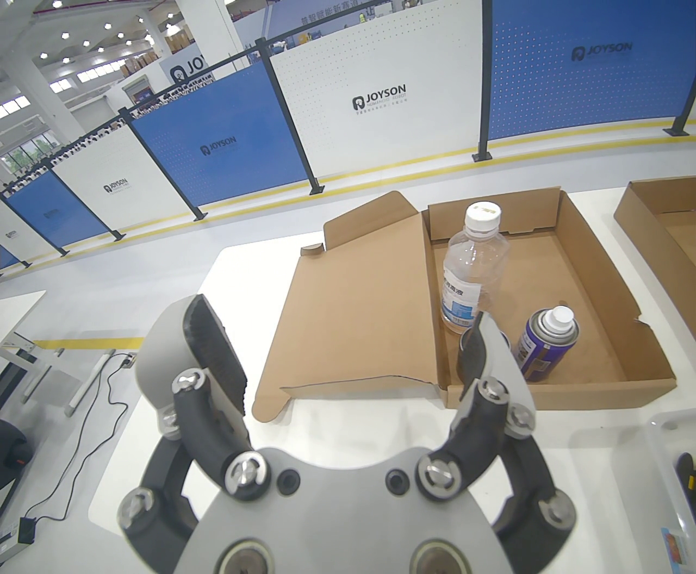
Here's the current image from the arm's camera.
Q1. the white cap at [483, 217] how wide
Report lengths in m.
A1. Roughly 0.030 m

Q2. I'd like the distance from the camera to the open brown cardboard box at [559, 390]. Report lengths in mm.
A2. Roughly 235 mm

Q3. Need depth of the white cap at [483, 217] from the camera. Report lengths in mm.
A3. Roughly 233 mm

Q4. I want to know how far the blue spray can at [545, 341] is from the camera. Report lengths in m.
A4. Roughly 0.236 m

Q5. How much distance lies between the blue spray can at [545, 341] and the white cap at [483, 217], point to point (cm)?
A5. Roughly 12.9 cm

